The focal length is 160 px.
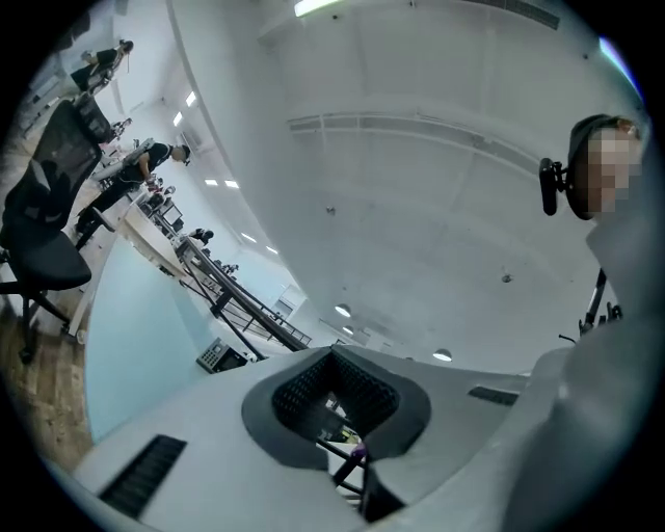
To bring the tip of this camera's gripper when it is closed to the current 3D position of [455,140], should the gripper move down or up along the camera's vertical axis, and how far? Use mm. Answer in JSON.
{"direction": "up", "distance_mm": 1599}

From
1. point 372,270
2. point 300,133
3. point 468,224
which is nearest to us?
point 468,224

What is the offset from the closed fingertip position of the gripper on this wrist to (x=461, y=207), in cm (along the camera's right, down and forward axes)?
(200.4, -94.4, 186.4)

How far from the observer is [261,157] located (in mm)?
2248

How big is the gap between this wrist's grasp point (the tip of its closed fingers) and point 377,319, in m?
6.148

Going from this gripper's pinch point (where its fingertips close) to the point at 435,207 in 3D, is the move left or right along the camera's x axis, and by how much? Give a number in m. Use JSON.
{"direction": "right", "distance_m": 1.675}

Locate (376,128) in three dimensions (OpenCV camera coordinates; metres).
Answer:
(0.607, -1.917, 1.758)

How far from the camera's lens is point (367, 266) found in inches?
160.28

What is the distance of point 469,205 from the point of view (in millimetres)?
1878

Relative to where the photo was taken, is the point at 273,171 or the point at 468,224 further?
the point at 273,171

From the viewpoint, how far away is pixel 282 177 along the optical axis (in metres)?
2.771

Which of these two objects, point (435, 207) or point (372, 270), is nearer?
point (435, 207)

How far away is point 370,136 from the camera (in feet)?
6.471

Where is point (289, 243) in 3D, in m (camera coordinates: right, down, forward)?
(-1.101, -0.506, 3.798)

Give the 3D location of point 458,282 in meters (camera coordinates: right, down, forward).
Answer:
(2.705, 0.395, 2.850)

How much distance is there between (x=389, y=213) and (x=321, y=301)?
15.649 feet

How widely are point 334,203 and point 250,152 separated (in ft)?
6.194

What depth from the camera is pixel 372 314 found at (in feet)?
18.363

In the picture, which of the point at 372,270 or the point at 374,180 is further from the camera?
the point at 372,270

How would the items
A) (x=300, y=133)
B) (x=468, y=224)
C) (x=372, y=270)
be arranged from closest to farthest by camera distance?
(x=468, y=224) → (x=300, y=133) → (x=372, y=270)

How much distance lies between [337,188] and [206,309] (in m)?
2.939

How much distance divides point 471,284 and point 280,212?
4373 mm

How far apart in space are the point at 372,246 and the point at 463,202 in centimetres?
205.8

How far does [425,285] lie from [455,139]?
9.921ft

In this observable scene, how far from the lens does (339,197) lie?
10.262 feet

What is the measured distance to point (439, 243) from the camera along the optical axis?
261.8cm

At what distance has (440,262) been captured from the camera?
2855mm
